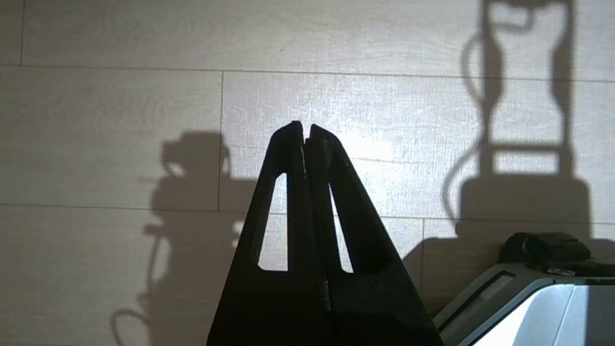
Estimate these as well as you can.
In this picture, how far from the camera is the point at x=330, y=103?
59.6 centimeters.
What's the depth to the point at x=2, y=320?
57.1 centimeters.
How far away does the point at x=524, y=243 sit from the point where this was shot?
45.7 centimeters.
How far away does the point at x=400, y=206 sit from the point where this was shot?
60.6 centimeters.
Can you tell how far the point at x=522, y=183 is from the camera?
61.7 centimeters.
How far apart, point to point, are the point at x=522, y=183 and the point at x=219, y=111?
41.6 centimeters.
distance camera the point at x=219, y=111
58.5 centimeters.
